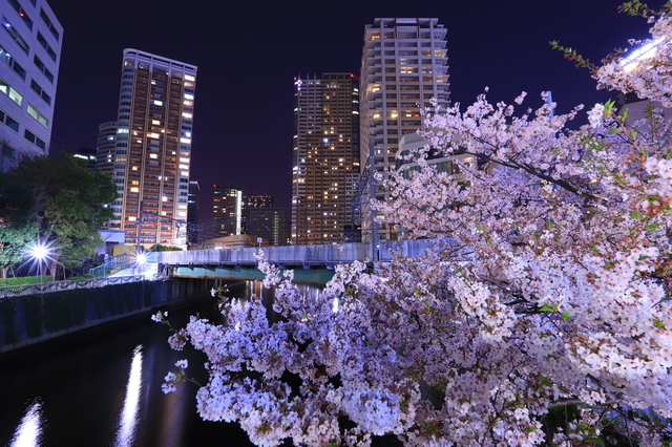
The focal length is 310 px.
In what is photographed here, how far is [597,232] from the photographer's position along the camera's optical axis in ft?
13.3

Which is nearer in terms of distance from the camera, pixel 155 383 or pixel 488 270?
pixel 488 270

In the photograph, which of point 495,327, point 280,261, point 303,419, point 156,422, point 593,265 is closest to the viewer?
point 593,265

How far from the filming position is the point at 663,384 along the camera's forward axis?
2.66 m

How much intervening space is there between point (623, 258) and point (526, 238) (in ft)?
8.57

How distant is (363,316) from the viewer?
6375 mm

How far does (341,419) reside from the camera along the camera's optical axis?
12.6m

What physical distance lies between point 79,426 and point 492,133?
60.9 ft

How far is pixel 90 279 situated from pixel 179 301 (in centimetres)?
1711

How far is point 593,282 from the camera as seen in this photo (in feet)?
9.30

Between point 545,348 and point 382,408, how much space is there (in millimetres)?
2288

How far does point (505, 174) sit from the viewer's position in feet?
33.2

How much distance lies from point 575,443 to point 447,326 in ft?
7.50

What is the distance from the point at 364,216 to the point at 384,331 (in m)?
72.3

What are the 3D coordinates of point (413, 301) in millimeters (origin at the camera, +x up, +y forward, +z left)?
(-1569, 6191, -1548)

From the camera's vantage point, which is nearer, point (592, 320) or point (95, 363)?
point (592, 320)

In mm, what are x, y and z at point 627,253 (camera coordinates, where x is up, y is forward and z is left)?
(-267, 2758, -2602)

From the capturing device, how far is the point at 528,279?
3.71 metres

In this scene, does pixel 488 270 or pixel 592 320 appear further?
pixel 488 270

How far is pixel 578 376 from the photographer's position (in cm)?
345

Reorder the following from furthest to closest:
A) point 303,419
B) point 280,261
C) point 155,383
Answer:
point 280,261
point 155,383
point 303,419

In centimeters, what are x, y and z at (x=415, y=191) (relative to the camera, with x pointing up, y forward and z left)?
(102, 980, -252)

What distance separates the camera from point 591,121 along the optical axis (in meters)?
3.22
